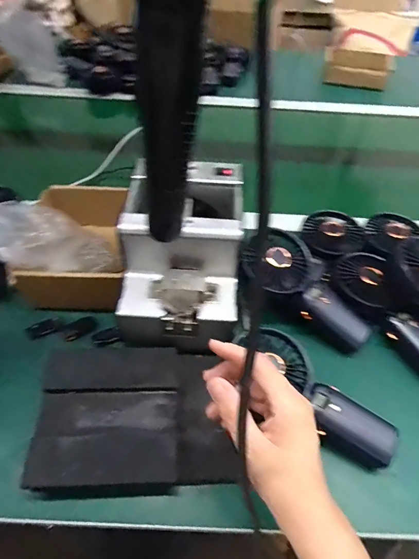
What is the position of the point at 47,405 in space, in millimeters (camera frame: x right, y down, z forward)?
(-165, 128, 371)

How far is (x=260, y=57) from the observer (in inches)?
42.12

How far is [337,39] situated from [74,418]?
8.313ft

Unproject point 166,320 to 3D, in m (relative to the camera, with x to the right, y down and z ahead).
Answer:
(-0.046, 0.044, 0.390)

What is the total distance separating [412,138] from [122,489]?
128.7 cm

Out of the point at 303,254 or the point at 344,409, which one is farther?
the point at 303,254

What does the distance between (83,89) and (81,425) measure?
110.5 cm

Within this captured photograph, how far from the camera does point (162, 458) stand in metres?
0.340

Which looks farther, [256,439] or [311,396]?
[311,396]

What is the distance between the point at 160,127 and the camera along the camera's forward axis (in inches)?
8.75

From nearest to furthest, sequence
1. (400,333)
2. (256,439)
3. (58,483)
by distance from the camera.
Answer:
(256,439), (58,483), (400,333)

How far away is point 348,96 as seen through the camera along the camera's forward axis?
112.4 cm

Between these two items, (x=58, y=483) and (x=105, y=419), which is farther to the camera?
(x=105, y=419)

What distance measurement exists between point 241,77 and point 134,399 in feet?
3.194

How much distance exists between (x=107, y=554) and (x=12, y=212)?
584mm

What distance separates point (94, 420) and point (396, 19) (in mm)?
2742

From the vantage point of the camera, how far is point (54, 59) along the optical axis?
1.082 m

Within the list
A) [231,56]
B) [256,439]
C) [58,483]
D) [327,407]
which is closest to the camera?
[256,439]

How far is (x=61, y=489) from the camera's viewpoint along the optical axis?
321 mm

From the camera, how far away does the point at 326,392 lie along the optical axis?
37.2 centimetres

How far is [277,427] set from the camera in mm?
270

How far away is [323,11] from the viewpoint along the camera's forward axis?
2058 mm

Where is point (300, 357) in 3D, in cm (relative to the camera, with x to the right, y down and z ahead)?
(9.7, 8.3, 39.0)
